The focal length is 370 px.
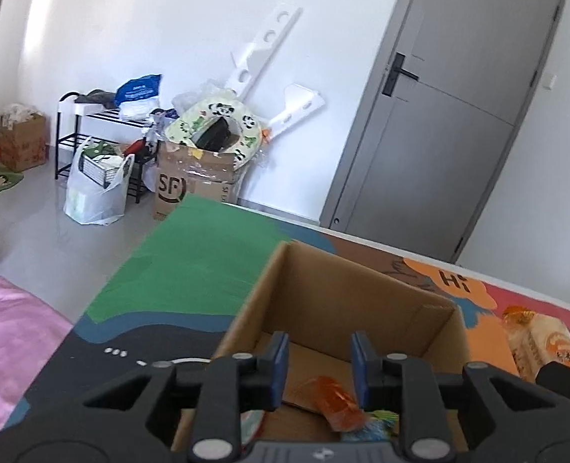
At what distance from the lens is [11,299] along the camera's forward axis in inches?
22.89

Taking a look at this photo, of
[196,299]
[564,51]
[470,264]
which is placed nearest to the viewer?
[196,299]

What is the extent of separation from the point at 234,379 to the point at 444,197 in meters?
2.082

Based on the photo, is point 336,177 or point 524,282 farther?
point 336,177

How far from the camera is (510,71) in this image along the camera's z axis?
5.218ft

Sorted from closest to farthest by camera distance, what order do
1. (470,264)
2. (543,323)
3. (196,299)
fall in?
(543,323)
(196,299)
(470,264)

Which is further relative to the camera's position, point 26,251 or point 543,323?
point 26,251

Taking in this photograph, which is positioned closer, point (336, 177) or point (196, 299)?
point (196, 299)

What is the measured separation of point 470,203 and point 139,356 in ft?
6.739

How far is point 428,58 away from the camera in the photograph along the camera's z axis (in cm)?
164.3

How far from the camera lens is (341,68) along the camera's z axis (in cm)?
172.3

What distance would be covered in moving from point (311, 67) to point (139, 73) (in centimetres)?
94.9

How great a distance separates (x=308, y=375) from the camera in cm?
29.9

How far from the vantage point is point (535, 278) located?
1.298m

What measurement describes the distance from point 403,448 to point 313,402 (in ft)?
0.755

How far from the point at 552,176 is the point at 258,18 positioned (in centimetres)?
158.5

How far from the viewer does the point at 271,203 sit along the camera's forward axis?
2.081m

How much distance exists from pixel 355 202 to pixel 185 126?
0.996 m

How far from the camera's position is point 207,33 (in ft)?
5.605

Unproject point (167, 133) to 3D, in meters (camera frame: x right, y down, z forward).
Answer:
(-0.541, -0.449, 1.607)

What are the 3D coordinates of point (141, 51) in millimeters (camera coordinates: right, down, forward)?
(-807, -992, 1778)

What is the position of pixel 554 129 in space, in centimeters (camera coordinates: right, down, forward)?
(124.3, -50.4, 136.6)

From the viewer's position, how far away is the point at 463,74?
5.404ft
